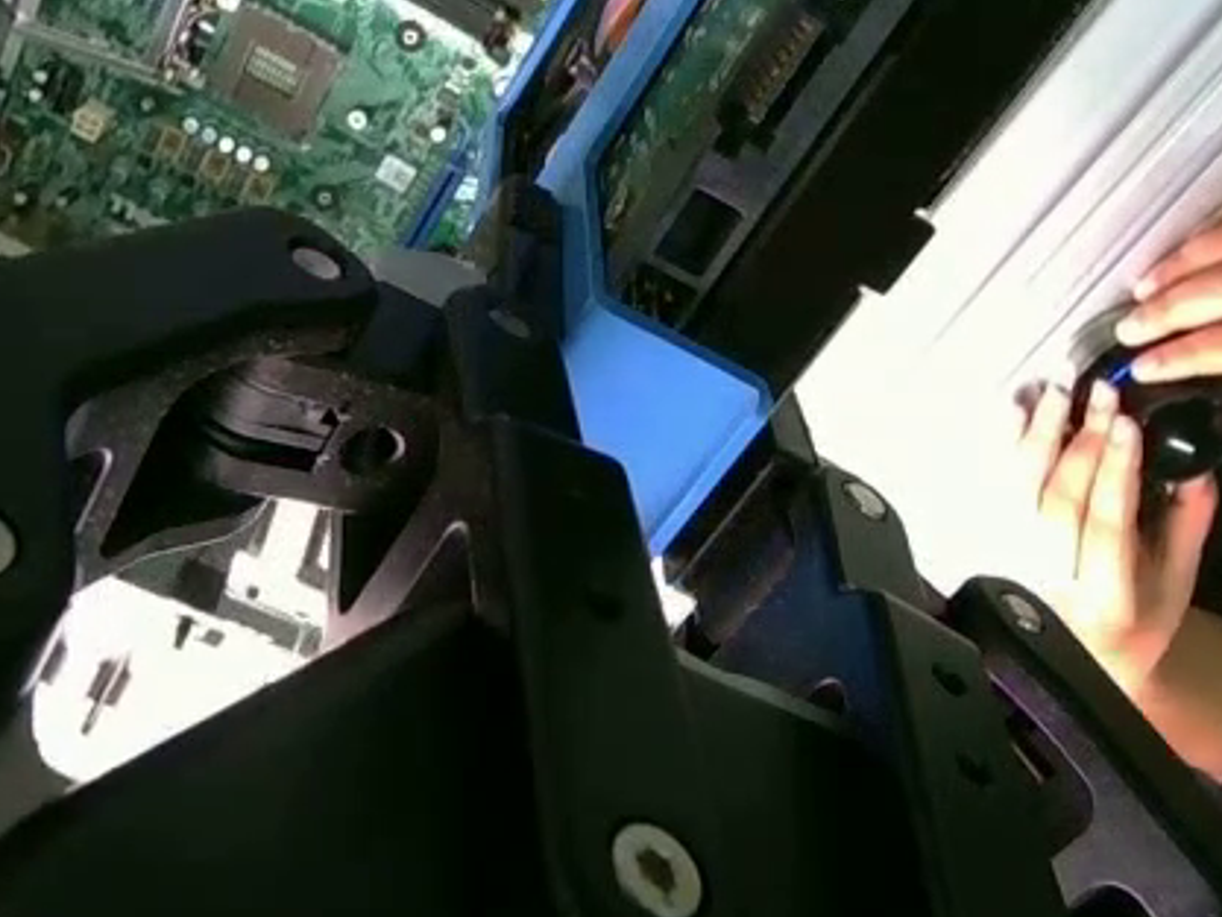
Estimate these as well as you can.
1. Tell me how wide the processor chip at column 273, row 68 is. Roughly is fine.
4 cm
